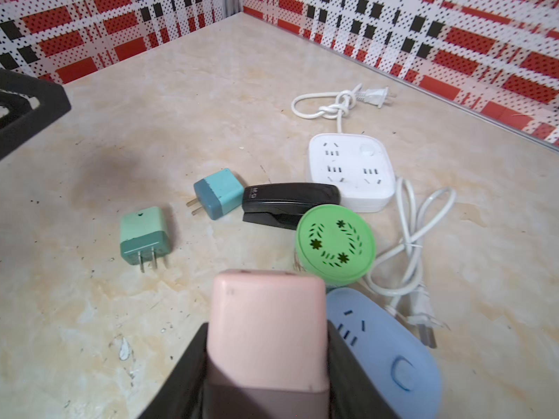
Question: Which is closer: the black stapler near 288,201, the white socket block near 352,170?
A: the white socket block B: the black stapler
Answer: B: the black stapler

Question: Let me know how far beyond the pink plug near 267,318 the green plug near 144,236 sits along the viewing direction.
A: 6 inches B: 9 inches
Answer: A: 6 inches

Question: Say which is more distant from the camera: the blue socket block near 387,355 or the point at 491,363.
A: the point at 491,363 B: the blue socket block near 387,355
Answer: A: the point at 491,363

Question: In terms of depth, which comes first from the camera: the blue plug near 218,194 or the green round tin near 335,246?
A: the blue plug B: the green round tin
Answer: B: the green round tin

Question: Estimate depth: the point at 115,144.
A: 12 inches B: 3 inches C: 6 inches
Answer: A: 12 inches

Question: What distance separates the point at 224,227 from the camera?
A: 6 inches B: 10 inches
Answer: B: 10 inches

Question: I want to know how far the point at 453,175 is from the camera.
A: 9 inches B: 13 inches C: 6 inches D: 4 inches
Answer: B: 13 inches

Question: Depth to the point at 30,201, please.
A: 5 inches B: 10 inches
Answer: B: 10 inches

